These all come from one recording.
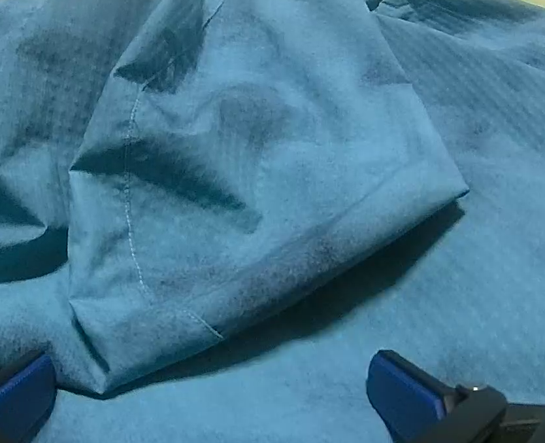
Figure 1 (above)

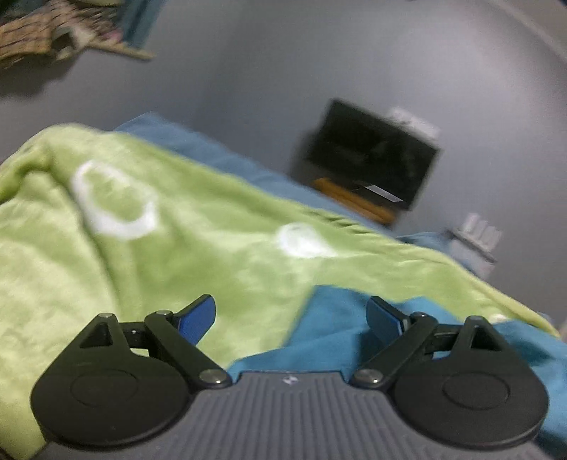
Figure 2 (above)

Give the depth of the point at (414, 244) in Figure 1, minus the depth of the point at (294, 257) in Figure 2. -0.200 m.
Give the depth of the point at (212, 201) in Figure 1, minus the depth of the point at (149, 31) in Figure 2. -0.885 m.
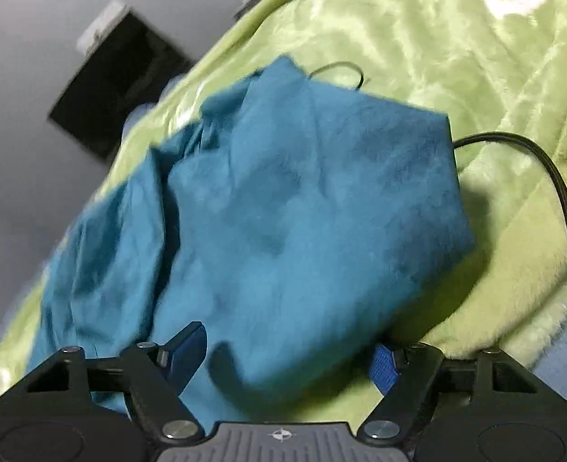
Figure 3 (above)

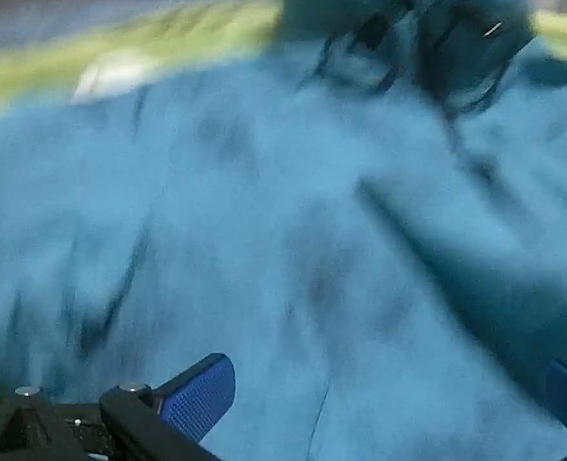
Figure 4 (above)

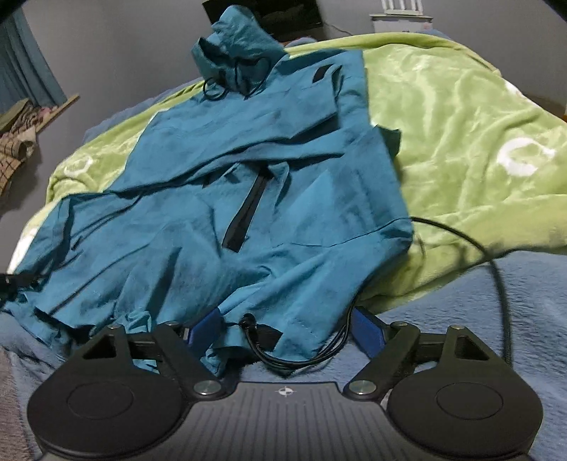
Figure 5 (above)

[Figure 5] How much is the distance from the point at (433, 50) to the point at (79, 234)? About 0.902 m.
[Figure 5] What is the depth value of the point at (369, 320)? About 0.113 m.
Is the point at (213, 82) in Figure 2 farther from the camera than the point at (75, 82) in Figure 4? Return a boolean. True
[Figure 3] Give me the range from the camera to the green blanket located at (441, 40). About 0.231 m.
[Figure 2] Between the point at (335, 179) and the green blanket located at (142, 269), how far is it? About 1.654 m.
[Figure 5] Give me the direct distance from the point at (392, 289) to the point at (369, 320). About 0.098 m.
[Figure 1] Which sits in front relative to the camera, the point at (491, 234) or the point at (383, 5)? The point at (491, 234).
